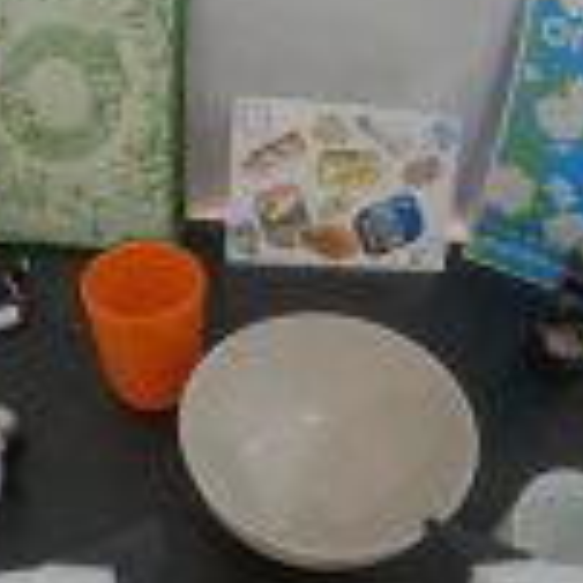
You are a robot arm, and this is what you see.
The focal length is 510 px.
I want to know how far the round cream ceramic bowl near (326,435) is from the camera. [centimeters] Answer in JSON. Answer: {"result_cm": 31}
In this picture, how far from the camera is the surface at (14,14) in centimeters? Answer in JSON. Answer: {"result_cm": 32}
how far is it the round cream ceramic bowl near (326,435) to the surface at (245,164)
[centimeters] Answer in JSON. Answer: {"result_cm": 24}
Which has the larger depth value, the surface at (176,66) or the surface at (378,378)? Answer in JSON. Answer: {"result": "surface at (176,66)"}
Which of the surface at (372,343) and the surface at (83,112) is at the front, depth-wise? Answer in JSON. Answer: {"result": "surface at (372,343)"}
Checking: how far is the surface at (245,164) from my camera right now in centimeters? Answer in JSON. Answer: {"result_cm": 42}
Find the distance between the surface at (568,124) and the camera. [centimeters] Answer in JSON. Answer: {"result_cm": 37}
